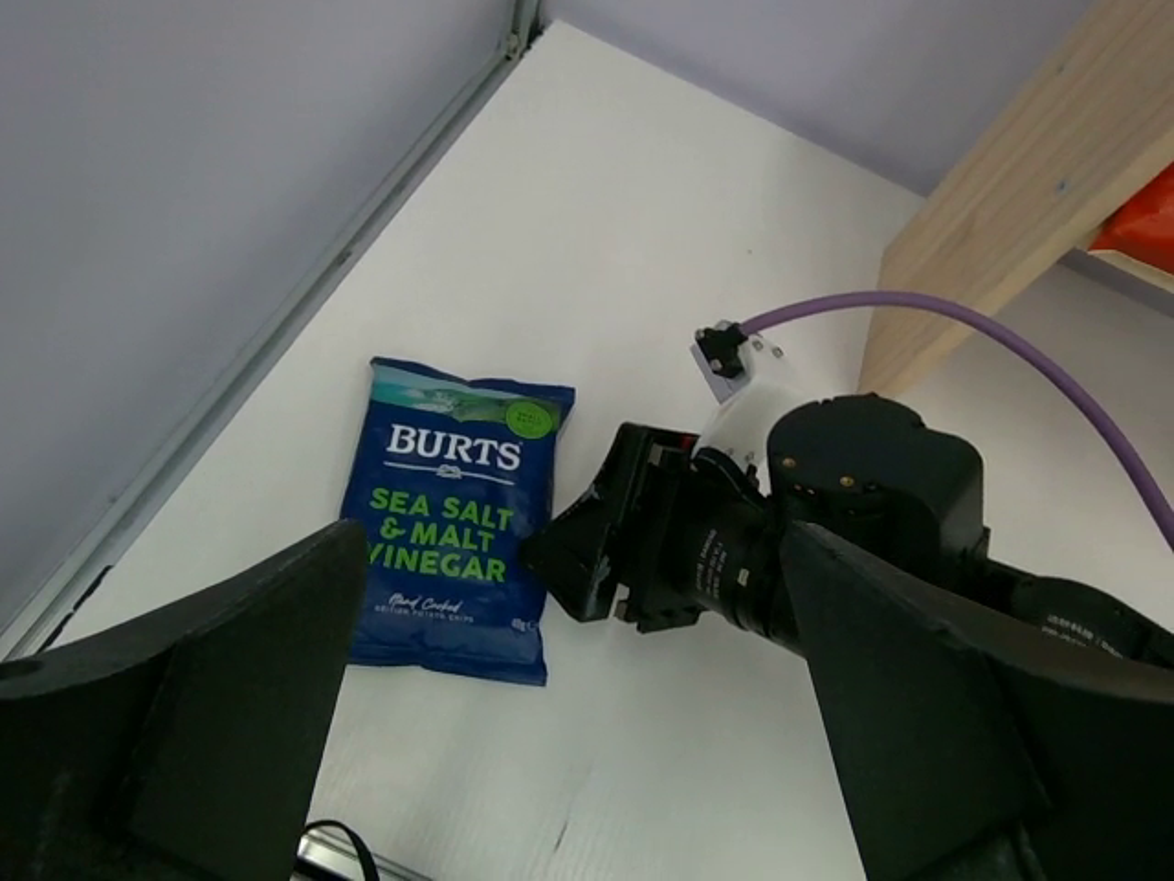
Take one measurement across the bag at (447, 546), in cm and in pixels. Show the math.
Real size ≈ 17.7 cm
Edge pixels: (436, 669), (464, 382)
Apparent size = sqrt((464 - 436)^2 + (669 - 382)^2) = 288 px
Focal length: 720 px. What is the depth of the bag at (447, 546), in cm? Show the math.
Depth = focal length * real size / apparent size = 720 * 17.7 / 288 = 44.2 cm
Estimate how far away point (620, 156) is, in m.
0.64
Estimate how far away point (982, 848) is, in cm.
7.8
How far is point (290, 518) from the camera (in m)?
0.42
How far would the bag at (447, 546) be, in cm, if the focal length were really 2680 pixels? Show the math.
Depth = focal length * real size / apparent size = 2680 * 17.7 / 288 = 164.7 cm
